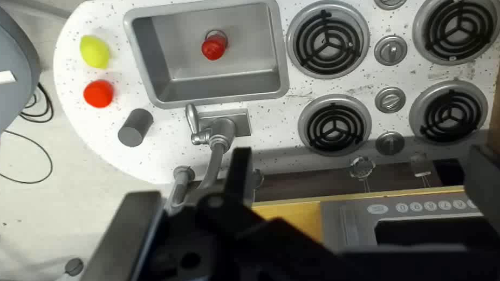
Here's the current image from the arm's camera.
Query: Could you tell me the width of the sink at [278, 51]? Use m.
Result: Roughly 0.175 meters.
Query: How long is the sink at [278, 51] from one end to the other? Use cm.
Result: I make the sink at [278, 51] about 24.9 centimeters.
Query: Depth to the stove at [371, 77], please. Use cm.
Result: It's 66.5 centimeters away.
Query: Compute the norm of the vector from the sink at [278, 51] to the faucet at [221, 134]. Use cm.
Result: Roughly 16.6 centimeters in a straight line.
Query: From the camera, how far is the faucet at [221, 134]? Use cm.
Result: 65.8 centimeters from the camera.
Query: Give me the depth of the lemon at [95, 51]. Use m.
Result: The lemon at [95, 51] sits about 0.622 meters away.
